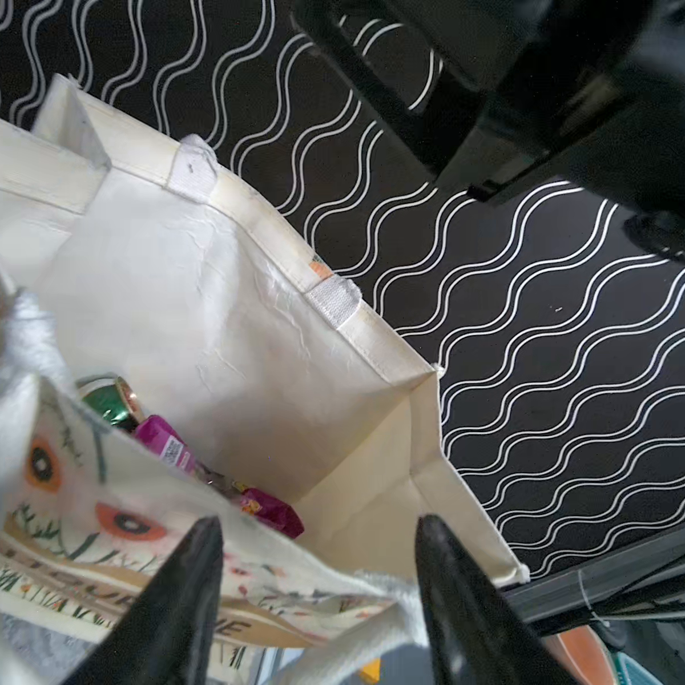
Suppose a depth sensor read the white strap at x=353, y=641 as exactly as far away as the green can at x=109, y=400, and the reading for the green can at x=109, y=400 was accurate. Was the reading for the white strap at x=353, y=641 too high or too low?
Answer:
too high
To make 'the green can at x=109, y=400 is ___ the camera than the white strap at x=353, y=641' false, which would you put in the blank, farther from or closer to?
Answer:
closer to
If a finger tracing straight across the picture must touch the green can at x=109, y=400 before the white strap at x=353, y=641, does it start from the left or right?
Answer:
left
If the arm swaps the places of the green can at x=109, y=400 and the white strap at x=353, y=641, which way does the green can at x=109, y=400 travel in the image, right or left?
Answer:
right
